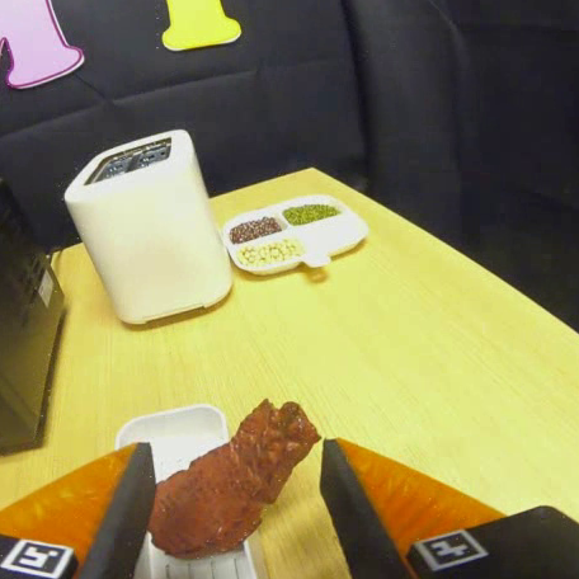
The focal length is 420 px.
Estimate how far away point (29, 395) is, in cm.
27.6
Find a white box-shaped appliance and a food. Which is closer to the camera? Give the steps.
White box-shaped appliance: at (140, 202), depth: about 31.2 cm
Food: at (212, 497), depth: about 15.6 cm
Depths: 15.6 < 31.2
Answer: food
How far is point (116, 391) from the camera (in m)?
0.311
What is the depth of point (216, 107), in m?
0.765
